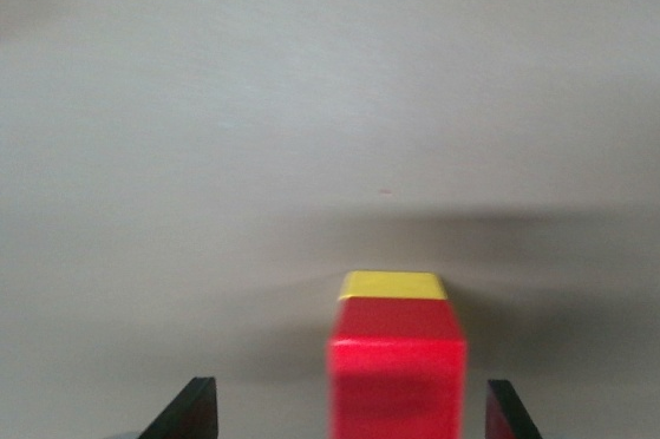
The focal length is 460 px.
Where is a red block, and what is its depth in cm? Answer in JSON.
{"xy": [397, 349], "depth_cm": 16.7}
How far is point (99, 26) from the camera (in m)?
0.239
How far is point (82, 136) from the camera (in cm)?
24.7
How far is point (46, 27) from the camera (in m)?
0.239
